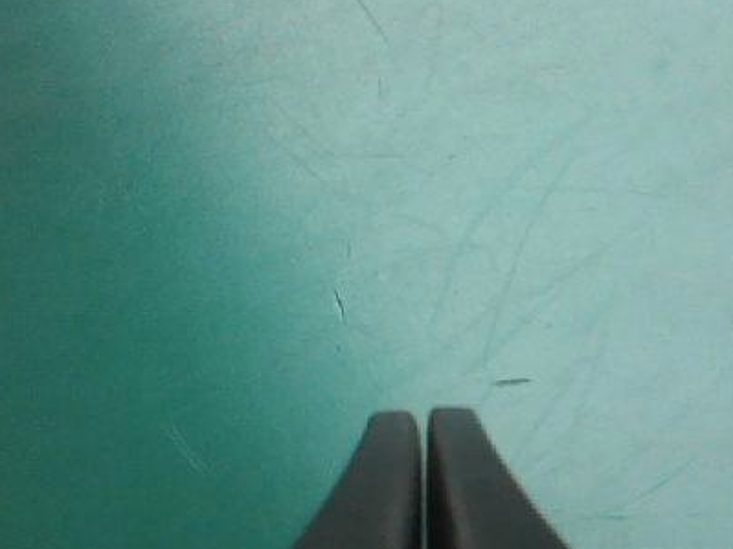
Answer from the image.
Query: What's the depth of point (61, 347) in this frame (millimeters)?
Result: ~256 mm
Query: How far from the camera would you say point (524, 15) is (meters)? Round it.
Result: ~0.27 m
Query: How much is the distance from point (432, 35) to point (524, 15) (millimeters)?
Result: ~29 mm
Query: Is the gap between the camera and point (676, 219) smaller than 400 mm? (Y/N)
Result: Y
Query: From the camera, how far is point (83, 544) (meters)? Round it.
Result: ~0.24 m
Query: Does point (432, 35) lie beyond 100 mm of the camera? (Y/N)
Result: Y
